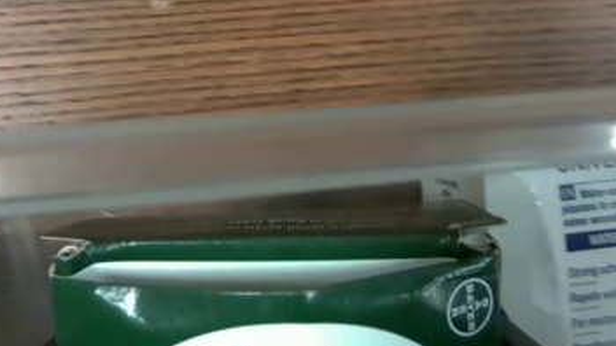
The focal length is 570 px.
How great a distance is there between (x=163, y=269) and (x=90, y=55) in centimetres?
7.8

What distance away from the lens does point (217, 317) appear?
7.1cm

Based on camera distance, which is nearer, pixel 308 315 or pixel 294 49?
pixel 308 315

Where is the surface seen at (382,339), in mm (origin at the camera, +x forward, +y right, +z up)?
(73, 9, -21)

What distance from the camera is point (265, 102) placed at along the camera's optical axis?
0.457 ft

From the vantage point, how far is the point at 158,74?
0.135m

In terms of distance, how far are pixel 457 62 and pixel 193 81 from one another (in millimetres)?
67

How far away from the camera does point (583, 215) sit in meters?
0.107

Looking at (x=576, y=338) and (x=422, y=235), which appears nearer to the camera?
(x=422, y=235)

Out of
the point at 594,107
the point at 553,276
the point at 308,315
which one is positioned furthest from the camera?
the point at 594,107

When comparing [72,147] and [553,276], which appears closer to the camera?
[553,276]

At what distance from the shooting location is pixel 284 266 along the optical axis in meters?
0.073

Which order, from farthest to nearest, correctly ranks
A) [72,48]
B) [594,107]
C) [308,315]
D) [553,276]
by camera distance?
[594,107] > [72,48] > [553,276] > [308,315]

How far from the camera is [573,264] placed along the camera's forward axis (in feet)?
0.353

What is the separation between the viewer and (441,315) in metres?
0.074

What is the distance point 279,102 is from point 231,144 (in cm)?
1.6

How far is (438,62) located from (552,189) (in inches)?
2.04

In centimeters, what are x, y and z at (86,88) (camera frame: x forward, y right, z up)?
(13.3, -5.2, 2.0)

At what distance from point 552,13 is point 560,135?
3.3 cm

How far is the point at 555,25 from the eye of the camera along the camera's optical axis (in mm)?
150

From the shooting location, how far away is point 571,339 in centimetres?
10.8

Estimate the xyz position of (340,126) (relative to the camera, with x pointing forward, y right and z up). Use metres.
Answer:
(0.142, 0.008, 0.012)

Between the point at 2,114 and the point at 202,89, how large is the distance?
0.152 ft
